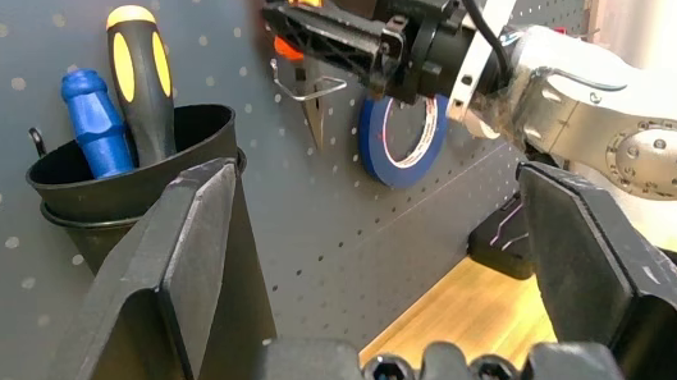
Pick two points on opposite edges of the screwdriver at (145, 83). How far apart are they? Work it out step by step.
True span ≈ 2.4 cm
Endpoints: (117, 90), (171, 78)
Apparent span = √((171 - 117)² + (90 - 78)²) = 55 px
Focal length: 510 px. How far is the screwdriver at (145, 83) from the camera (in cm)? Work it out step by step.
Depth = focal length × true span / apparent span = 510 × 2.4 / 55 = 22.3 cm
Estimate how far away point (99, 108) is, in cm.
21.8
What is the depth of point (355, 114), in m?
0.405
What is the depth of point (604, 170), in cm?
25.4
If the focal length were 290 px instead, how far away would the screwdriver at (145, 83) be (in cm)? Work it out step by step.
Depth = focal length × true span / apparent span = 290 × 2.4 / 55 = 12.7 cm
